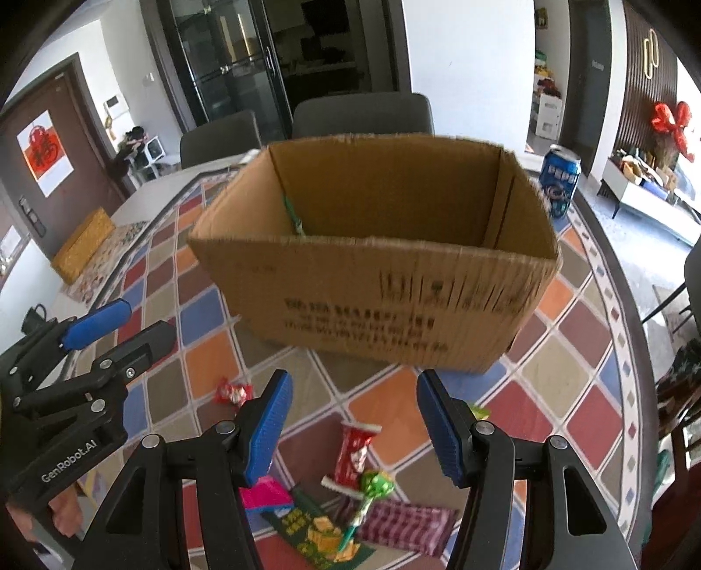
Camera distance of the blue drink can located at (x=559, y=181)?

279 mm

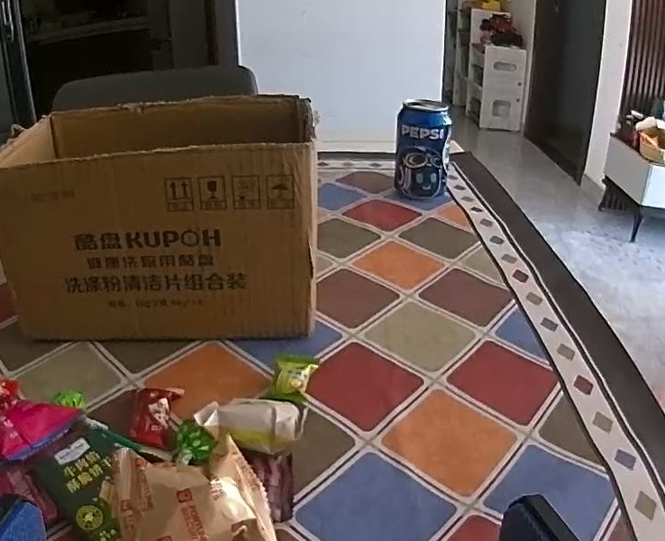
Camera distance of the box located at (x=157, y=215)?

349 mm

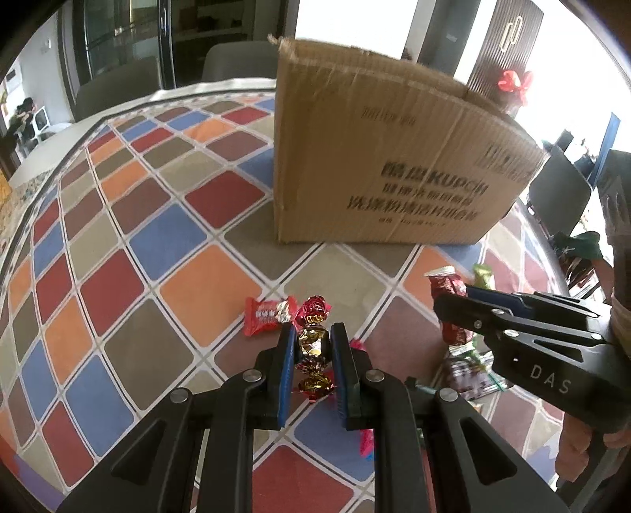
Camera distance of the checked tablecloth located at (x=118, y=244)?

191 mm

